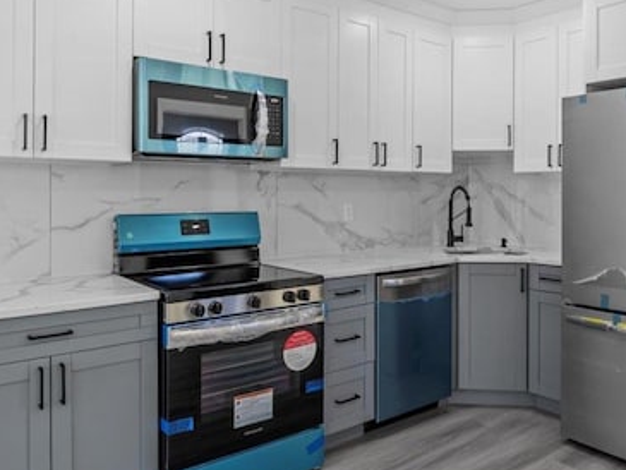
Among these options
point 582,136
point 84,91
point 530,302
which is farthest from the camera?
point 530,302

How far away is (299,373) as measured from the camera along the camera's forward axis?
2.90 m

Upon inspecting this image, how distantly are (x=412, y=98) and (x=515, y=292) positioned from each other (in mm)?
1417

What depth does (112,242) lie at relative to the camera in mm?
3033

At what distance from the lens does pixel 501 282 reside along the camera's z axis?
12.4 ft

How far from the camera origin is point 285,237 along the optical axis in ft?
12.1

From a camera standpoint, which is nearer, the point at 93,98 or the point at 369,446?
the point at 93,98

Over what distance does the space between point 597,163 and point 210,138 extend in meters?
1.98

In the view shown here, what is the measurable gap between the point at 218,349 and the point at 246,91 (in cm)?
129

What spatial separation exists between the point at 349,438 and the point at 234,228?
4.34ft

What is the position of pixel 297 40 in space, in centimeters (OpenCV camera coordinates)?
(-8, -110, 332)

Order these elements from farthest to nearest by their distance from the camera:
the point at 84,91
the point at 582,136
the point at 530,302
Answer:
the point at 530,302 → the point at 582,136 → the point at 84,91

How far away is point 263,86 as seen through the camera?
3102 millimetres

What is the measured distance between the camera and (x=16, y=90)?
2.48 meters

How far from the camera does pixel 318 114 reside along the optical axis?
345 cm

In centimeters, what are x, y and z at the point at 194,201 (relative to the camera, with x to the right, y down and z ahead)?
(-64, -19, 328)

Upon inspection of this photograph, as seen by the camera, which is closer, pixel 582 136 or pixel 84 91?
pixel 84 91

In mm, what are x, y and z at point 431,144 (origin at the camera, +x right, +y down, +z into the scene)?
(813, -620, 4061)

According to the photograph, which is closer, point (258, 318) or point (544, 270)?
point (258, 318)

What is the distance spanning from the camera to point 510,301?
3768 millimetres

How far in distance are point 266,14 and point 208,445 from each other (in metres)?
2.16

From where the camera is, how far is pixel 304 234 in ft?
12.5

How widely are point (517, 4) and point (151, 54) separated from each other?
2.54 m
